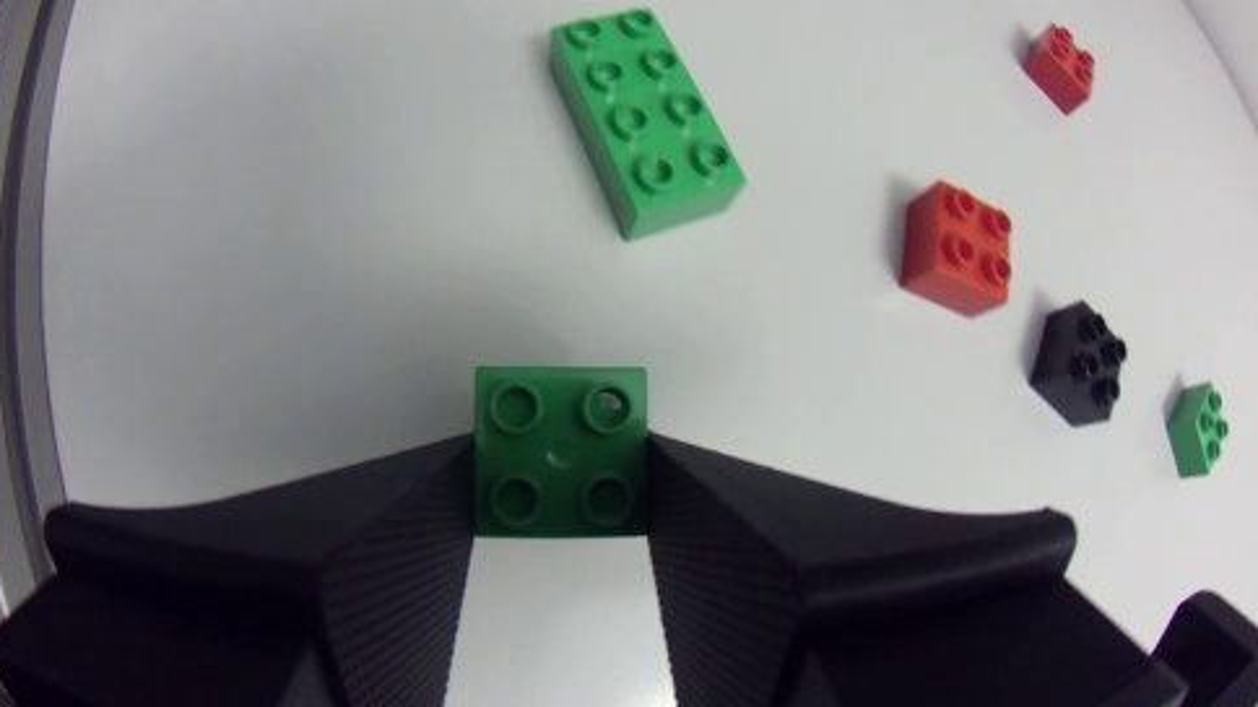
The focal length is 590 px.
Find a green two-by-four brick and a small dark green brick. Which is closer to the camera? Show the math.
Green two-by-four brick: at (648, 120), depth ~ 14.3 cm
Small dark green brick: at (560, 443), depth ~ 10.7 cm
Comparison: 10.7 < 14.3
Closer: small dark green brick
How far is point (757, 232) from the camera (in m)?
0.162
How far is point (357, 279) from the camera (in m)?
0.150
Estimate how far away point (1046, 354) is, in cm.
15.3
